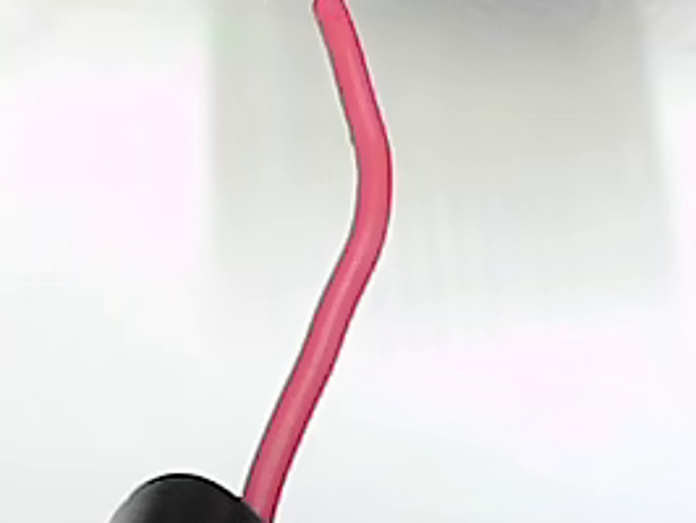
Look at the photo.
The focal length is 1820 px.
- Distance (point (566, 411), point (134, 14)) (mm): 126
- point (22, 43) depth estimate (mm): 378
- sensor-to-point (74, 427) distance (mm): 334
- point (663, 179) camera depth (mm): 356
- point (134, 14) vs point (325, 495) nearer: point (325, 495)
- point (566, 411) distance from lens (mm): 333
- camera range to point (383, 521) (mm): 323
